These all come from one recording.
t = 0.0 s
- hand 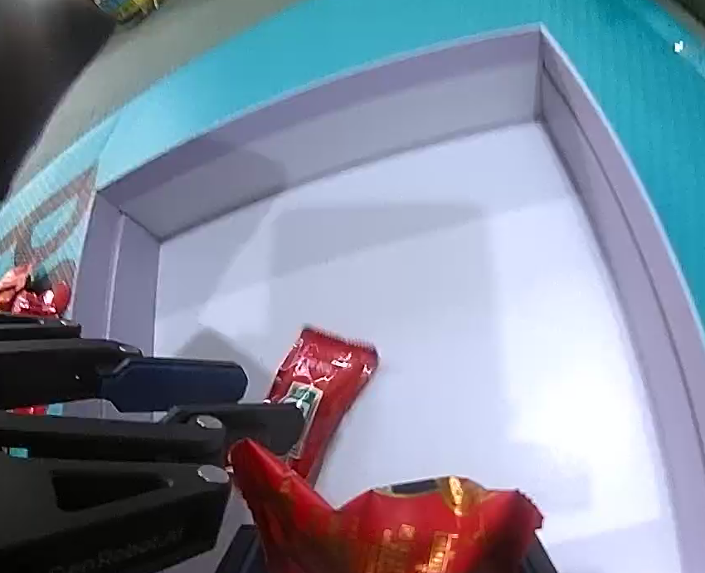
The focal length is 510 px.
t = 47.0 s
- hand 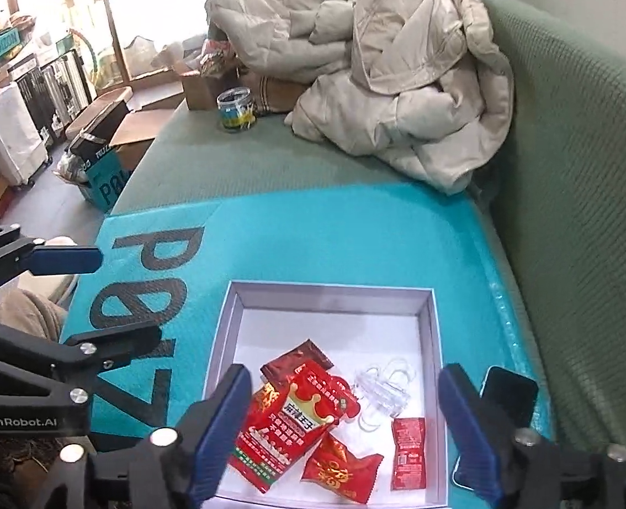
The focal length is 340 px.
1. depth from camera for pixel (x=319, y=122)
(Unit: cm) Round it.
Relative to the camera, pixel (x=319, y=122) sits at a depth of 60cm.
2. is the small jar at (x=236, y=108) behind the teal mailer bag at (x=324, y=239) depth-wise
yes
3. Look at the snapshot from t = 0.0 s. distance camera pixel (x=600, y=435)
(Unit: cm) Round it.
Seen from the camera, pixel (x=600, y=435) lies at a depth of 15cm.
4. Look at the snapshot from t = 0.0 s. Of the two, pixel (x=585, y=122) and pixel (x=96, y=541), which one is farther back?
Depth comparison of pixel (x=585, y=122) and pixel (x=96, y=541): the farther is pixel (x=585, y=122).
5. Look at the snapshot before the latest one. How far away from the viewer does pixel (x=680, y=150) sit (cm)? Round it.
From where the picture was taken, pixel (x=680, y=150) is about 20cm away.
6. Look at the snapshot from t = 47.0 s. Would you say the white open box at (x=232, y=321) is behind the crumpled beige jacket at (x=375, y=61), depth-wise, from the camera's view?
no
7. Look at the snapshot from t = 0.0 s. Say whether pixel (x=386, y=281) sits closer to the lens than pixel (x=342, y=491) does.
no
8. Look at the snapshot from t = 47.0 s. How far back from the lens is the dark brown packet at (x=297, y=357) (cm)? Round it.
From the lens, the dark brown packet at (x=297, y=357) is about 34cm away.
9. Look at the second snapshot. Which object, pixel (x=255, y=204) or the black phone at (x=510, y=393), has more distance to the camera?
Comparing pixel (x=255, y=204) with the black phone at (x=510, y=393), the object at greater depth is pixel (x=255, y=204).
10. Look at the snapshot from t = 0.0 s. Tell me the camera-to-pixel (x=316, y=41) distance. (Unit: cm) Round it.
The z-distance from the camera to pixel (x=316, y=41) is 33cm.
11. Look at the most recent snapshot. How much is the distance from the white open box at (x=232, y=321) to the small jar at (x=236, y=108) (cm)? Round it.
The estimated distance from the small jar at (x=236, y=108) to the white open box at (x=232, y=321) is 50cm.
